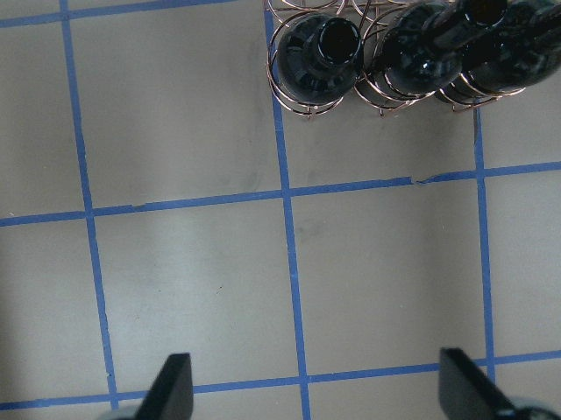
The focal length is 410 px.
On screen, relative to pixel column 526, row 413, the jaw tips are higher.
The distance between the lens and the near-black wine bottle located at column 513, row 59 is 32.3 centimetres.
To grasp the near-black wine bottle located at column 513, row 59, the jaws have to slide right.
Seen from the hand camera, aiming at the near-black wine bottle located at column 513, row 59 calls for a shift up.
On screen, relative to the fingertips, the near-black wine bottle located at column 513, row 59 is higher.
